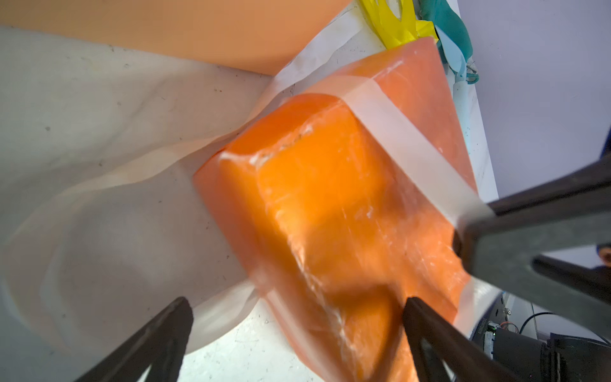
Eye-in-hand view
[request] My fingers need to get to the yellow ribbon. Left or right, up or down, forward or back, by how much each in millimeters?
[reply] 111 mm right, 126 mm up and 231 mm forward in the hand's frame.
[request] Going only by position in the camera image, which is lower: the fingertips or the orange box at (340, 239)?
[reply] The fingertips are lower in the camera image.
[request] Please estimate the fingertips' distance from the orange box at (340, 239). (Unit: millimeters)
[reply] About 40 mm from the orange box at (340, 239).
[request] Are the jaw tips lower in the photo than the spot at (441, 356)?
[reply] No.
